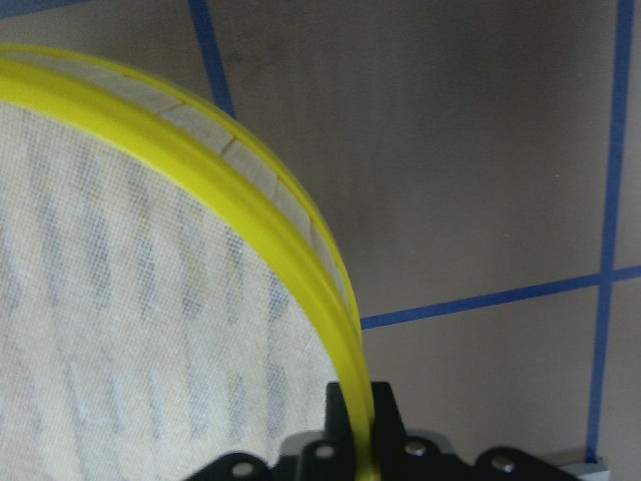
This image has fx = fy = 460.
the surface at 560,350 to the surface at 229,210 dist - 13.3 inches
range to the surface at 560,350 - 14.2 inches
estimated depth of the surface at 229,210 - 4.4 inches
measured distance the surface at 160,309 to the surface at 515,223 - 9.4 inches
